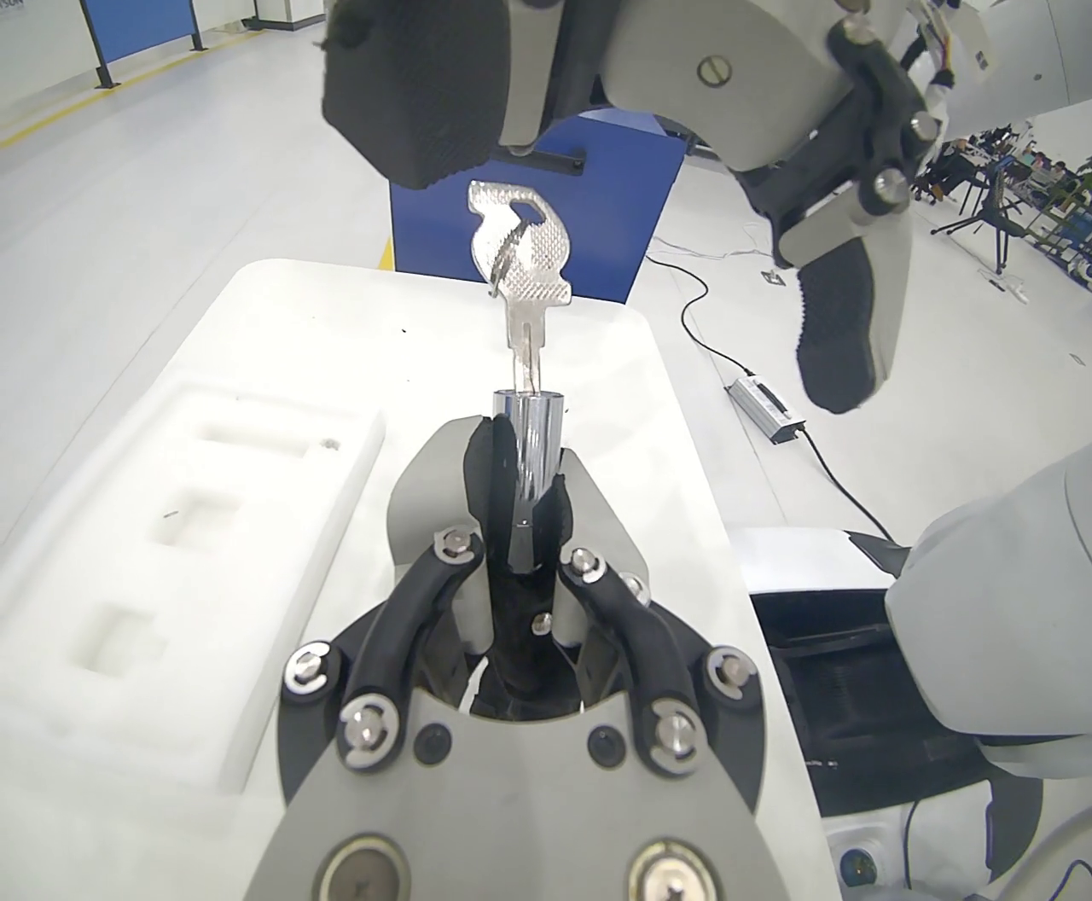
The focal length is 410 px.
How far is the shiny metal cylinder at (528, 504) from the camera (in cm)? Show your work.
Real span ≈ 4.5 cm
Edges: (528, 393), (528, 571)
Span in the image = 571 - 393 = 178 px
Depth = focal length · real span / span in the image = 410 · 4.5 / 178 = 10.4 cm
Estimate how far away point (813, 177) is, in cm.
9.6
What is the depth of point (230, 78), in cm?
293.0
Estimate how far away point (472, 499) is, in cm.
9.3
